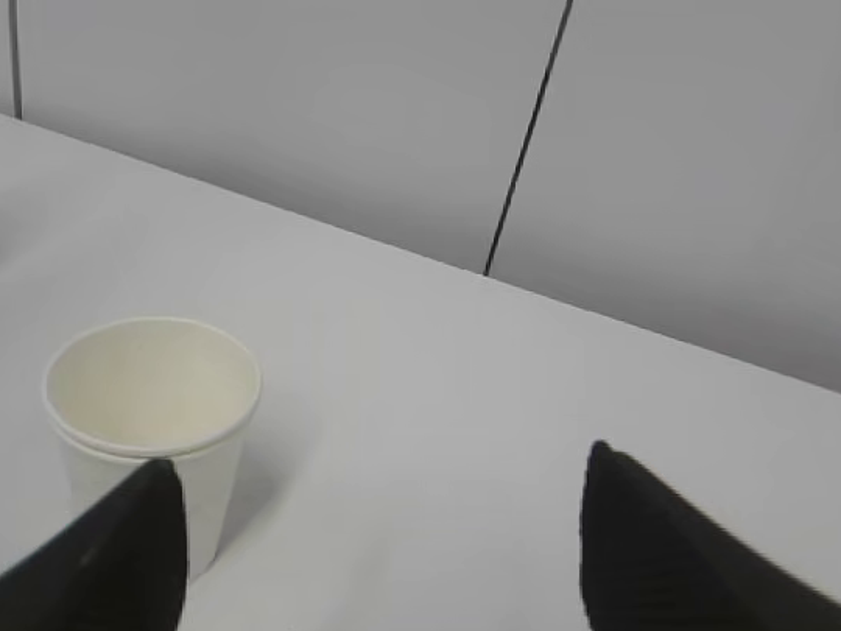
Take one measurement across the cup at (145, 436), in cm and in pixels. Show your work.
Physical size ≈ 6.8 cm
Opposite edges: (45, 409), (240, 463)
Size in the image = √((240 - 45)² + (463 - 409)²) = 202 px
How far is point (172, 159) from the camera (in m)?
0.628
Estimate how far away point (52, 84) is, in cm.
62.5
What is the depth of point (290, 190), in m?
0.611
